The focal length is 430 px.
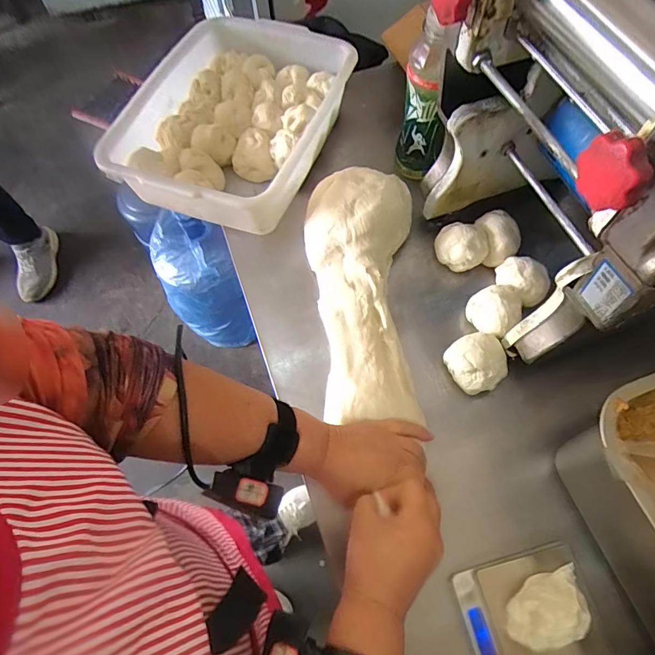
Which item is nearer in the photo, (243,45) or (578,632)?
(578,632)

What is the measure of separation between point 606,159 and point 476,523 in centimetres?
38.4

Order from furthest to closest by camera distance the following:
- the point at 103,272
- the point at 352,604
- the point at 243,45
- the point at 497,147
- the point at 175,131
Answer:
the point at 103,272 → the point at 243,45 → the point at 175,131 → the point at 497,147 → the point at 352,604

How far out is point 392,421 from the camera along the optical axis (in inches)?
18.34

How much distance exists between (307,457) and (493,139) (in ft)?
1.379

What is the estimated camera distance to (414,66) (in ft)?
1.789

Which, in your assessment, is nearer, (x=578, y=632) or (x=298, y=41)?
(x=578, y=632)

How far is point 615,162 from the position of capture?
249mm

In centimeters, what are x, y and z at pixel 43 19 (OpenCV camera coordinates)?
(-117.3, -127.0, 185.0)

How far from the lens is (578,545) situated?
1.476ft

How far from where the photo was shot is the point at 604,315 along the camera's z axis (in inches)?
13.78

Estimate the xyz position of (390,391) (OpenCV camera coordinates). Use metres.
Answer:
(0.070, 0.071, 0.481)

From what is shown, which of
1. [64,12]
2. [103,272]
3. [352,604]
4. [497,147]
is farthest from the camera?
[64,12]

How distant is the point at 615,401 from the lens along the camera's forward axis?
0.352 metres

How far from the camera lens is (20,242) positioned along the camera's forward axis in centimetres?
149.5

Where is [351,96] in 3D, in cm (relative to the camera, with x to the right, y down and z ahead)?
(4.1, -38.8, 73.7)

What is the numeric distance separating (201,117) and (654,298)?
0.632 meters

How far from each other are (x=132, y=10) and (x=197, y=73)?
195.1cm

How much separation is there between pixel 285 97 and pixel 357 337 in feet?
1.348

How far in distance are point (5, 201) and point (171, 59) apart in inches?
42.47

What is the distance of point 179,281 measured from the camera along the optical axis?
110.9 centimetres

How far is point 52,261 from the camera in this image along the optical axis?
1.543 meters

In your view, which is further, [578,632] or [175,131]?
[175,131]
